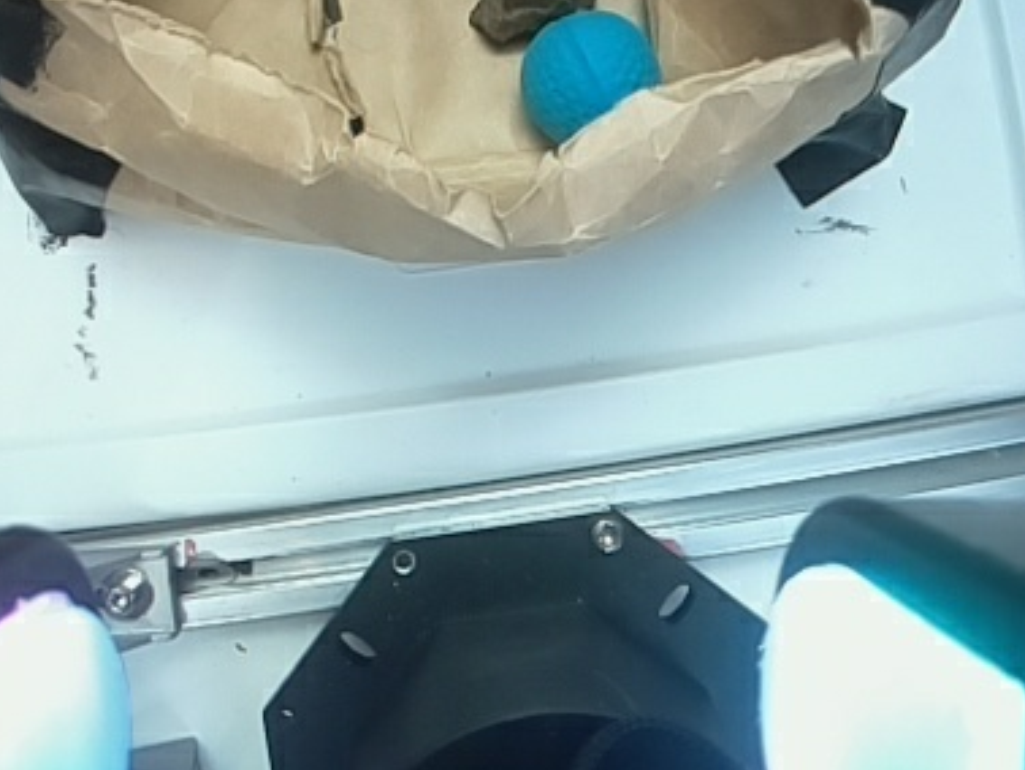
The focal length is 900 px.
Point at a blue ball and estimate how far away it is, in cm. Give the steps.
Position in the image: (584, 74)
Opposite edges: (524, 104), (641, 30)
Apparent size = √((641 − 524)² + (104 − 30)²) = 138 px
Real size ≈ 3.9 cm
Distance = focal length × real size ÷ apparent size = 900 × 3.9 ÷ 138 = 25.4 cm
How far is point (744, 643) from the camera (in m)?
0.248
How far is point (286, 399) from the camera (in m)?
0.279
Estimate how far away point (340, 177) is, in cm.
15.4
